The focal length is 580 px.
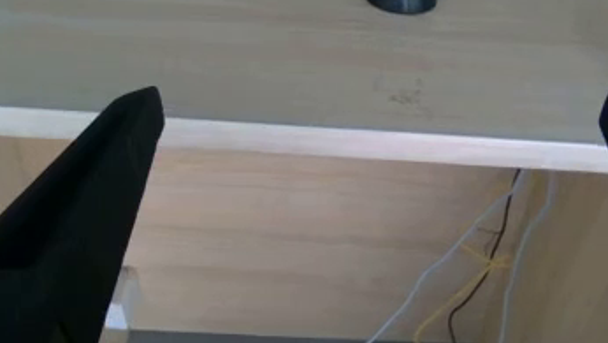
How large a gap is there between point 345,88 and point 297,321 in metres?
0.973

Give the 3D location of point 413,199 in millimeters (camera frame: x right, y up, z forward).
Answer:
(190, -50, 993)

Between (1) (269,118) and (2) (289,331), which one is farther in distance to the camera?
(2) (289,331)

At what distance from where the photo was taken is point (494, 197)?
968 mm

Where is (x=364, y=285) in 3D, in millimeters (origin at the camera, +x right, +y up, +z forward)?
(119, -225, 1142)

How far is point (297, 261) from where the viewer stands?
1.109 meters

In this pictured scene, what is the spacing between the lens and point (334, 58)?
352 mm

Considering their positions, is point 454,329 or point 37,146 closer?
point 37,146

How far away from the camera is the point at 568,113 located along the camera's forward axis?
1.038 ft

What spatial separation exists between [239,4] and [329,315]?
914 mm

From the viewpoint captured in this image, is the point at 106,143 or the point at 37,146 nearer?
the point at 106,143

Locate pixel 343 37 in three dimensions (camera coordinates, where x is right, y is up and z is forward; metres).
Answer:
(0.026, 0.088, 0.375)

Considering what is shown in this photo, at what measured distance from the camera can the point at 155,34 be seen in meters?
0.368

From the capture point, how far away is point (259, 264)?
112.3 cm

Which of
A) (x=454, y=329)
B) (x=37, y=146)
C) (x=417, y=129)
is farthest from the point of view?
(x=454, y=329)

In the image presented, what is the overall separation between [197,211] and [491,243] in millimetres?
523

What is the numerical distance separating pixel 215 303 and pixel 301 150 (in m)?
0.962

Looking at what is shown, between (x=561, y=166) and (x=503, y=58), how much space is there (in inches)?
3.64

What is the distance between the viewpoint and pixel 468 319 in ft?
3.795

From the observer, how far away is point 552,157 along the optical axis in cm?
29.8

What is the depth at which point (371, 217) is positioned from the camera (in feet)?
3.369

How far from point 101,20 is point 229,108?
134mm

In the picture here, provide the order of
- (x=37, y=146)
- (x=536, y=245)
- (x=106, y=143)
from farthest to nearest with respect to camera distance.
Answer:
(x=536, y=245) → (x=37, y=146) → (x=106, y=143)
